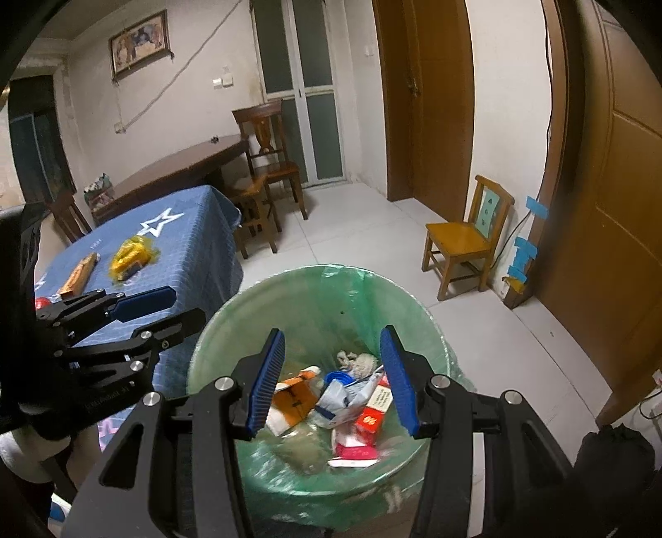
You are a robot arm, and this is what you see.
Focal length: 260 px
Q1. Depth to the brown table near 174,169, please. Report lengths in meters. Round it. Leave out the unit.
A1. 0.95

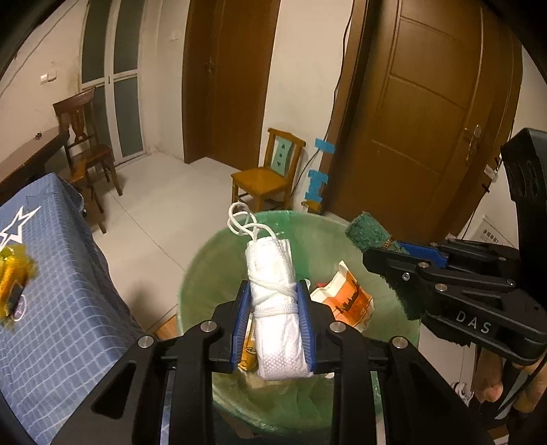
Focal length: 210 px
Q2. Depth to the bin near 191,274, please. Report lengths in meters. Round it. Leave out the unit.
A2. 0.18

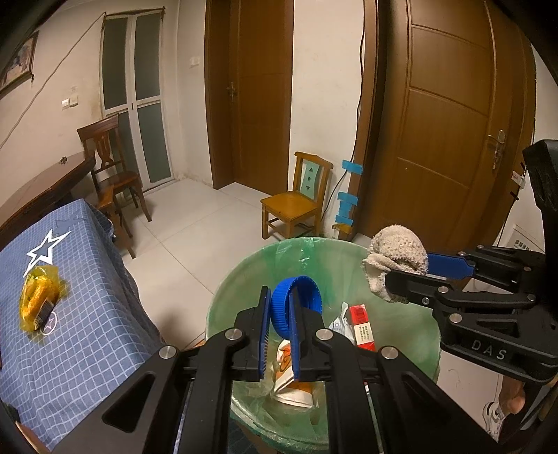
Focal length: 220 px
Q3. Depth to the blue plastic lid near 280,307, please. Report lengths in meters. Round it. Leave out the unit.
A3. 0.11

